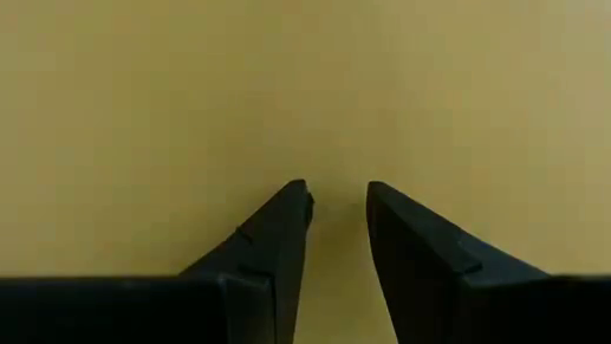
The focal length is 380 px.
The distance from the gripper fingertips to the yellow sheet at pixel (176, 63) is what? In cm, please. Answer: 6.2
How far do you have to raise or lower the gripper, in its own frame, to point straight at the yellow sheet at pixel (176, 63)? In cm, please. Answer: 3.7 up
